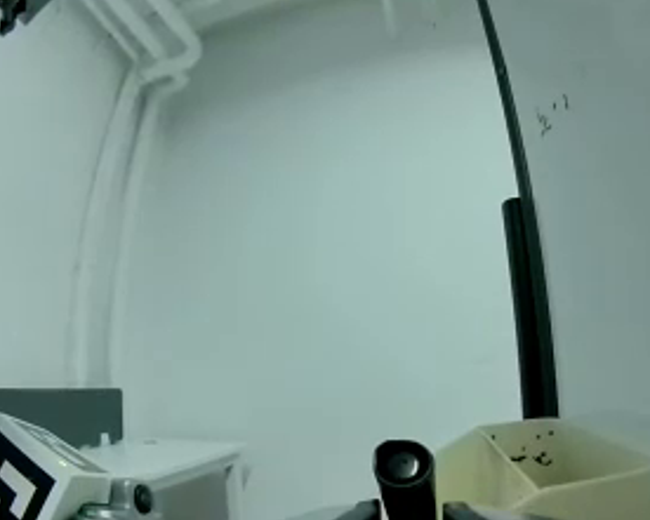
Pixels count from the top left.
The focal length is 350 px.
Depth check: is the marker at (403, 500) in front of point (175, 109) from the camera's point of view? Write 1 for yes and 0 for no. 1
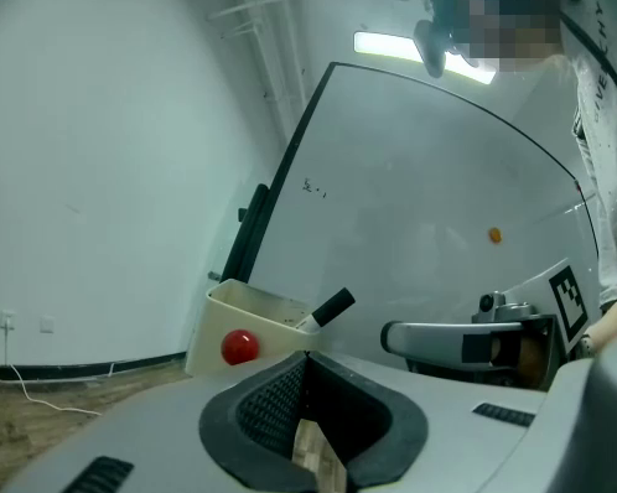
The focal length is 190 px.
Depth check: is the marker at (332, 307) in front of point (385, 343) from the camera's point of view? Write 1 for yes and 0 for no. 0
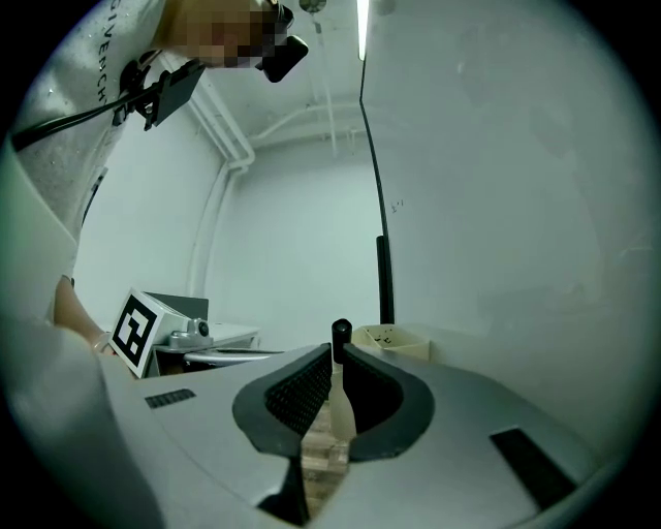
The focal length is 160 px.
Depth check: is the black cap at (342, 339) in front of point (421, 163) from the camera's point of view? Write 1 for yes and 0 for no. 1
